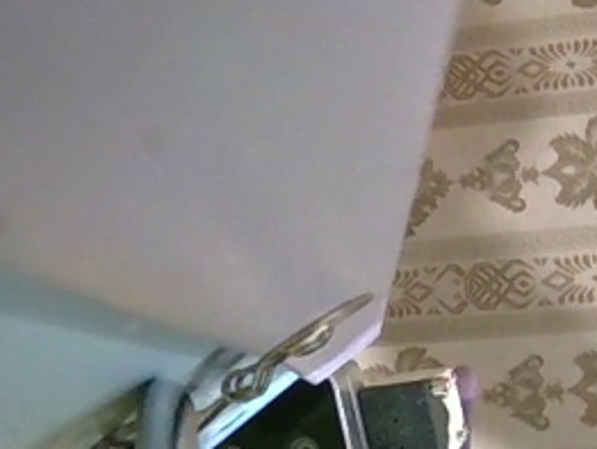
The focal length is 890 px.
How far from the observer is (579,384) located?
1.943ft

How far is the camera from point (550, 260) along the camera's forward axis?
1.979 ft

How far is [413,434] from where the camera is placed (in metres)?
0.212

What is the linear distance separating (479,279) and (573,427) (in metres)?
0.109

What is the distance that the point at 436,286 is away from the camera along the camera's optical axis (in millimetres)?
606

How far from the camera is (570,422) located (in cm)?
58.9

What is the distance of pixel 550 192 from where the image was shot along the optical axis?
60.9 centimetres

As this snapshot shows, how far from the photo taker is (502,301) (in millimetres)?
602

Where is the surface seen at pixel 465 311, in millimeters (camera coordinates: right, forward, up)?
(108, 602, -57)

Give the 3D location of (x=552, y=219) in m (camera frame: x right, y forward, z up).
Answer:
(0.162, 0.607, 0.002)

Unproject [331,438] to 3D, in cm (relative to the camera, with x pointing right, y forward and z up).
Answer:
(0.7, 20.7, -4.9)

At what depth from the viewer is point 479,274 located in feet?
1.984

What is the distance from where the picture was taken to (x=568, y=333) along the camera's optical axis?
1.957 feet
